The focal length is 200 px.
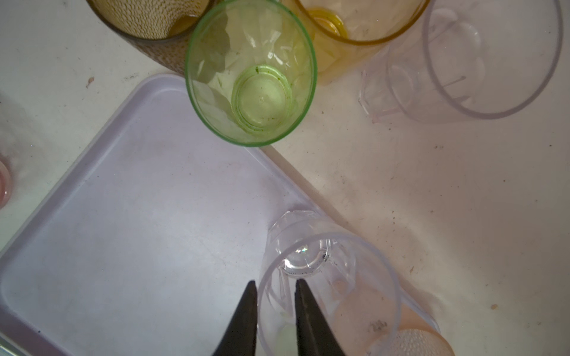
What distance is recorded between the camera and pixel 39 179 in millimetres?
177

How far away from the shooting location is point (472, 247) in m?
0.22

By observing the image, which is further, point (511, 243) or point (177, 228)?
point (511, 243)

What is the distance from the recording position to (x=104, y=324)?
0.19m

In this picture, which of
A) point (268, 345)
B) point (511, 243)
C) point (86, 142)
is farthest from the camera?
point (511, 243)

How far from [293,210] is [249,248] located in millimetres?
56

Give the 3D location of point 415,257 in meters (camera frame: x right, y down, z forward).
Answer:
(0.152, 0.080, 0.216)

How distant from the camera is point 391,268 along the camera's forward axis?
20.9 cm

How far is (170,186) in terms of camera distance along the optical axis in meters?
0.19

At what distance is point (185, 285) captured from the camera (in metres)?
0.20

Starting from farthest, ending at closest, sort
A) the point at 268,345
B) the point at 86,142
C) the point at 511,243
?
the point at 511,243 → the point at 86,142 → the point at 268,345

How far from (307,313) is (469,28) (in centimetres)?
29.3

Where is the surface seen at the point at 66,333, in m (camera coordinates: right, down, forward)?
(-0.198, 0.138, 0.188)

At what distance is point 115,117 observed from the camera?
0.17 metres

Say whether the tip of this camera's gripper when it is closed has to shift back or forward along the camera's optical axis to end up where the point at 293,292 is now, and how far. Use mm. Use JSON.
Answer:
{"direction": "forward", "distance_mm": 89}

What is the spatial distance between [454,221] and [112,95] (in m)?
0.36

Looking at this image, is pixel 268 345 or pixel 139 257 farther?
pixel 139 257

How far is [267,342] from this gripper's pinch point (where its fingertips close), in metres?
0.05

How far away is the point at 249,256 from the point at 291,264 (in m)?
0.04

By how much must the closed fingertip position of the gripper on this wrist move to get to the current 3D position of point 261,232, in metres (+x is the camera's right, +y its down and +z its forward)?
(-0.014, 0.000, 0.104)

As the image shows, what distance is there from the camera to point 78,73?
17.4cm

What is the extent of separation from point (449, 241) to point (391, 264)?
71 mm

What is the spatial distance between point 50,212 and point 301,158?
23.4cm

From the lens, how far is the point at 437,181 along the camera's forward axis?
8.31 inches

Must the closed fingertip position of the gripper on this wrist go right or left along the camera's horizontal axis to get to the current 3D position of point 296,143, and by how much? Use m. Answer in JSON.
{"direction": "right", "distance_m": 0.020}

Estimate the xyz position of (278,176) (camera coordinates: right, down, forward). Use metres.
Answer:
(0.003, -0.001, 0.196)

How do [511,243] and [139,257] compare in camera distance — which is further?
[511,243]
